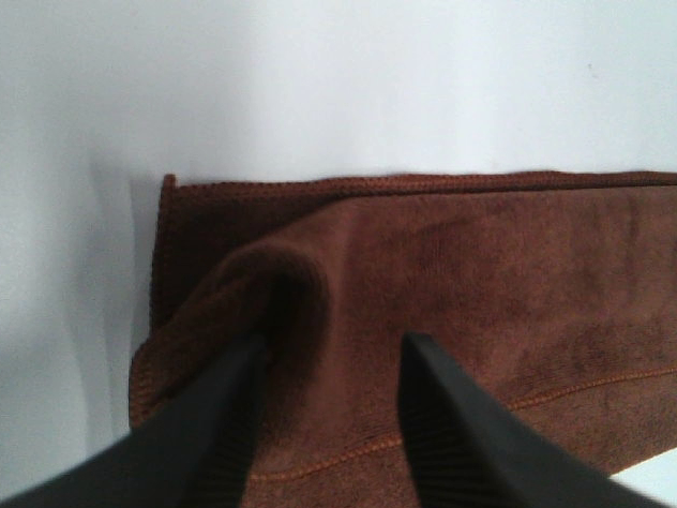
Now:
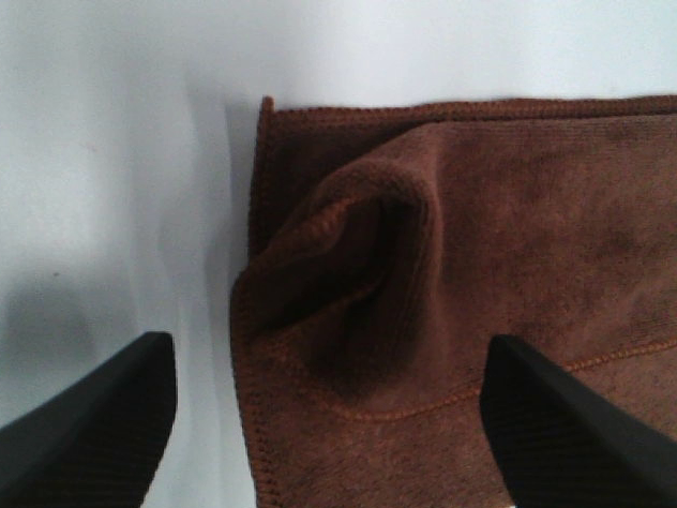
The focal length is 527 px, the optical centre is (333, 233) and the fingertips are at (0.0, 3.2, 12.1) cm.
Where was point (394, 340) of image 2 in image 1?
[287, 405]
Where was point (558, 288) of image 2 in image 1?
[452, 351]
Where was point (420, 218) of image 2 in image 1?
[313, 294]
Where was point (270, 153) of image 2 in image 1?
[172, 226]
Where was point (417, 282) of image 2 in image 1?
[308, 352]
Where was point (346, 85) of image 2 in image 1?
[251, 160]
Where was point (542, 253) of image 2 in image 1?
[438, 317]
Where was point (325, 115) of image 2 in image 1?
[228, 189]
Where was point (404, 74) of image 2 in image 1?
[305, 151]
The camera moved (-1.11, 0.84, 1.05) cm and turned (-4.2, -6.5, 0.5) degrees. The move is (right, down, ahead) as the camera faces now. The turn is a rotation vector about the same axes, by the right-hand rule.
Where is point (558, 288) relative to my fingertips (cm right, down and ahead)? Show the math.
Same point in image 1: (452, 351)
Lens distortion: small
Corrected for the turn = (452, 351) rotated by (4.2, 6.5, -0.5) degrees = (516, 313)
Disparity in x = 516 - 558 = -42 px
Pixels from centre = 516 - 333 = 183 px
Depth = (focal length × move right - pixels from centre × move ahead) / disparity = (527 × (-1.11) - 183 × 1.05) / (-42) = (-584.97 - 192.15) / (-42) = -777.12 / (-42) = 18.5 cm
Right of the camera = (x - centre x) × depth / focal length = (558 - 333) × 18.5 / 527 = 7.9 cm
Down from the camera = (y - centre y) × depth / focal length = (288 - 233) × 18.5 / 527 = 1.9 cm
Offset = (right, down, depth) - fingertips = (7.9, 1.9, 18.5) - (0.0, 3.2, 12.1) = (7.9, -1.3, 6.4) cm
Between the fingers? no
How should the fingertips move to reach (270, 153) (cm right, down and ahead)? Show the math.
Same point in image 1: (172, 226)
Lens distortion: small
Corrected for the turn = (172, 226) rotated by (4.2, 6.5, -0.5) degrees = (235, 189)
Disparity in y = 189 - 153 = 36 px
Pixels from centre = 189 - 233 = -44 px
Depth = (focal length × move down - pixels from centre × move ahead) / disparity = (527 × 0.84 - (-44) × 1.05) / 36 = (442.68 - (-46.2)) / 36 = 488.88 / 36 = 13.6 cm
Right of the camera = (x - centre x) × depth / focal length = (270 - 333) × 13.6 / 527 = -1.6 cm
Down from the camera = (y - centre y) × depth / focal length = (153 - 233) × 13.6 / 527 = -2.1 cm
Offset = (right, down, depth) - fingertips = (-1.6, -2.1, 13.6) - (0.0, 3.2, 12.1) = (-1.6, -5.3, 1.5) cm
Between the fingers? no
